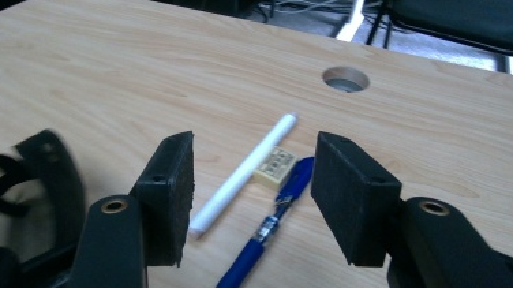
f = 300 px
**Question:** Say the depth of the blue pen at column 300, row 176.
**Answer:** Somewhere near 9 inches.

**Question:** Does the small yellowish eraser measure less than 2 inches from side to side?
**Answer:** yes

